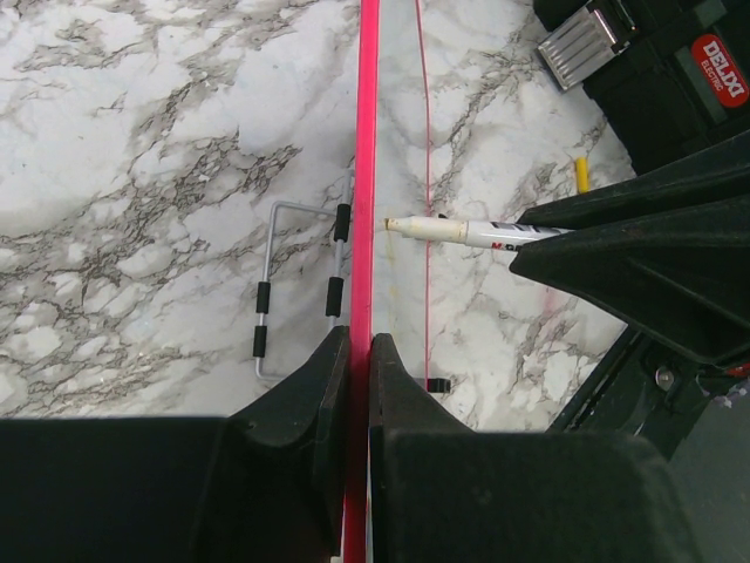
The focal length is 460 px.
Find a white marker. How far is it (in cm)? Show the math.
Position in the image: (496, 235)
Edge pixels: (385, 224), (540, 240)
Apparent size = √((540 - 385)² + (240 - 224)²) = 156 px
Real size ≈ 5.6 cm
Distance = focal length × real size / apparent size = 460 × 5.6 / 156 = 16.5 cm
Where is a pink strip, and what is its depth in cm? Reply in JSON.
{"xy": [363, 317], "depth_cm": 13.0}
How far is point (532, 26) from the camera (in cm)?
56.6
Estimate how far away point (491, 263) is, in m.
0.486
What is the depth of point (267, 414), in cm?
8.1
